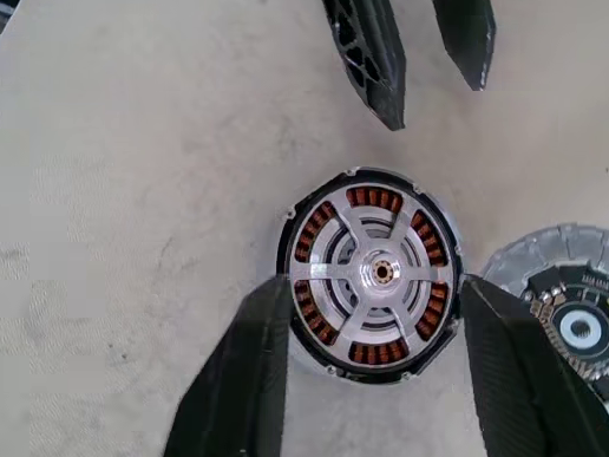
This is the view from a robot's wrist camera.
Of the point at (582,239) and the point at (266,359), which lies nearer to the camera? Answer: point at (266,359)
How much extra depth does the point at (18,207) have over the point at (544,333) (centimeters)? Leave out the unit. Answer: 11.0
i need the depth for the point at (109,356)
I need it in centimeters. Leave out the unit. Answer: 18.2
Estimate how far the point at (18,207) lies from the point at (109,356) in the physical scene. I need it in centimeters. Leave out the unit. Answer: 6.9
What's the 3D distance the point at (397,432) to the point at (266,359) (centimeters)? Leave out the unit. Answer: 13.9
Need depth of the point at (397,432) from the camera. I need it in centimeters. Leave out the unit. Answer: 18.9
For this image, is the point at (412,343) less than 10 centimetres away from the camera? Answer: no
Compute the norm of the vector from the point at (544,333) to the point at (582,239). I need it in centimeters. Leave out the unit. Answer: 8.7
